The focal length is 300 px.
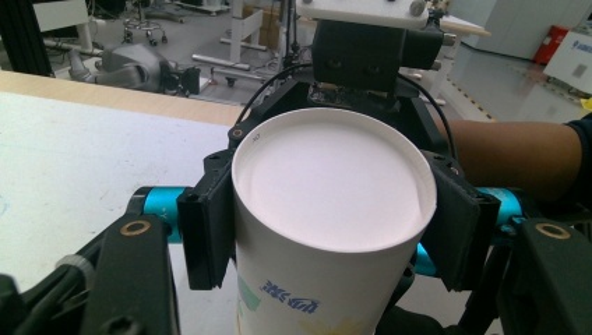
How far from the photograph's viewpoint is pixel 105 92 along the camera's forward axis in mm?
506

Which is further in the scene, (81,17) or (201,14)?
(201,14)

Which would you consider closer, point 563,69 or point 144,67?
point 144,67

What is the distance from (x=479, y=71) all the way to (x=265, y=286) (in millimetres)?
4804

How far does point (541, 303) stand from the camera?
0.182ft

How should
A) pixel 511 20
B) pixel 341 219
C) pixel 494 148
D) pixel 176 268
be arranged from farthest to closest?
pixel 511 20 → pixel 494 148 → pixel 176 268 → pixel 341 219

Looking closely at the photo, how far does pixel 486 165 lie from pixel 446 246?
0.778 feet

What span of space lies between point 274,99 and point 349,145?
0.265ft

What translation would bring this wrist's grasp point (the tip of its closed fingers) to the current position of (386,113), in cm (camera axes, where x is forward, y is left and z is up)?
(4.5, -3.8, 3.5)

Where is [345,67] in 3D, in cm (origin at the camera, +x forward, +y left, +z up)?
(14.7, -2.4, 4.8)

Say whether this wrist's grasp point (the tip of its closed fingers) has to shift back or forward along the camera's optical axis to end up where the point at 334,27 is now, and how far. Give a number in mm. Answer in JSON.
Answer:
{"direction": "forward", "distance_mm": 21}

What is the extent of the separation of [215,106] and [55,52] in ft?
7.476

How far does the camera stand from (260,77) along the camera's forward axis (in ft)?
7.658

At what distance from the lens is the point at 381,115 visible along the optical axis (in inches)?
6.27

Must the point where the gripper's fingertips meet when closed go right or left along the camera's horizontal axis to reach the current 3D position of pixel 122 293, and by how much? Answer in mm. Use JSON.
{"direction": "left", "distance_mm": 39}

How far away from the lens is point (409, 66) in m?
0.151

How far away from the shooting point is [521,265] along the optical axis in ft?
0.207

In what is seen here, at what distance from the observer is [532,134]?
0.936 ft

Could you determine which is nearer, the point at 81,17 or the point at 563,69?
the point at 81,17

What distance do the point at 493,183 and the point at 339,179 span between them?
0.877ft

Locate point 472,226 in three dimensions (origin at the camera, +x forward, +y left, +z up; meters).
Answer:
(0.075, -0.044, -0.015)

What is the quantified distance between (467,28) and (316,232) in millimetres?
2774

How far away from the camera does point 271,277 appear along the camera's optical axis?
81mm

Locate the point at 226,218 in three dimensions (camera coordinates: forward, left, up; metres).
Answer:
(0.085, 0.020, -0.014)

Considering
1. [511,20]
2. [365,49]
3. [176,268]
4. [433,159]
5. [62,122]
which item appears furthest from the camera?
[511,20]

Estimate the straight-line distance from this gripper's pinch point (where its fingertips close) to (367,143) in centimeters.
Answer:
2.5

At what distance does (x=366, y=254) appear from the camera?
7.1 centimetres
